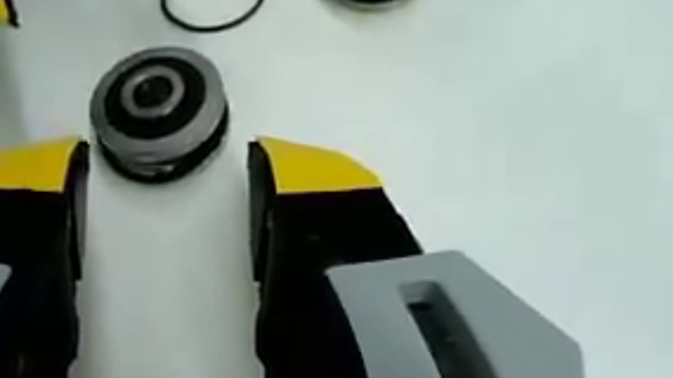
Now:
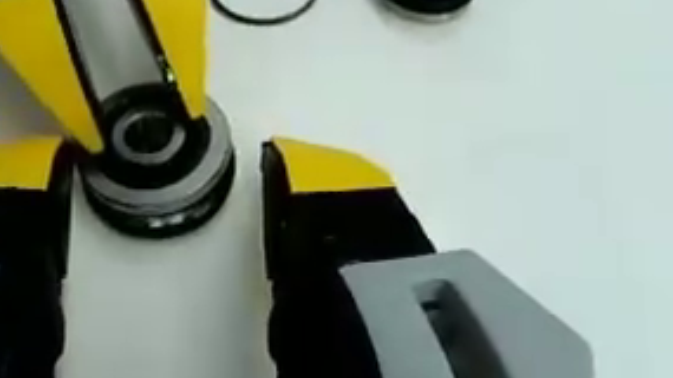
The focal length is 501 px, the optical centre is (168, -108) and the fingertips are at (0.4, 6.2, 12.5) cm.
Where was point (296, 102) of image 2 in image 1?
[255, 102]
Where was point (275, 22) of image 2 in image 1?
[226, 26]
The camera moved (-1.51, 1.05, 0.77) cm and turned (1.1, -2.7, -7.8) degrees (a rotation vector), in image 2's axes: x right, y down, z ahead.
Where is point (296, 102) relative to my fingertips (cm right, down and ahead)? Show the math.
Same point in image 1: (255, 102)
Lens distortion: too large to triangulate
Estimated depth ≈ 14.0 cm
Right of the camera ≈ 3.9 cm
Down from the camera ≈ 6.4 cm
From the fingertips = (right, down, depth) - fingertips = (3.9, 6.4, 14.0) - (0.4, 6.2, 12.5) = (3.5, 0.2, 1.5) cm
Between the fingers? maybe
